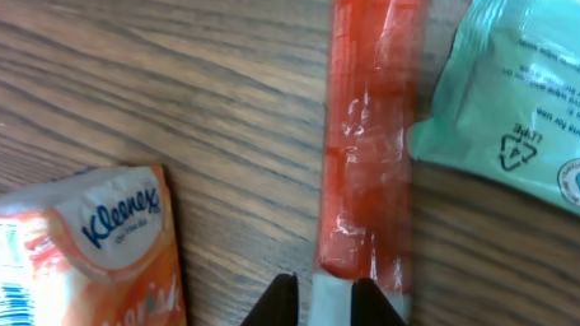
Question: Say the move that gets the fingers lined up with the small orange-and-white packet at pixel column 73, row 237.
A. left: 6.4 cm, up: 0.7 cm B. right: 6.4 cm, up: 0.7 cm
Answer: A.

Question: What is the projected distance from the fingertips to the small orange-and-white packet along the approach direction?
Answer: 1.2 cm

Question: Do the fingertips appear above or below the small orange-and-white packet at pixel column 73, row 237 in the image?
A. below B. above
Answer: A.

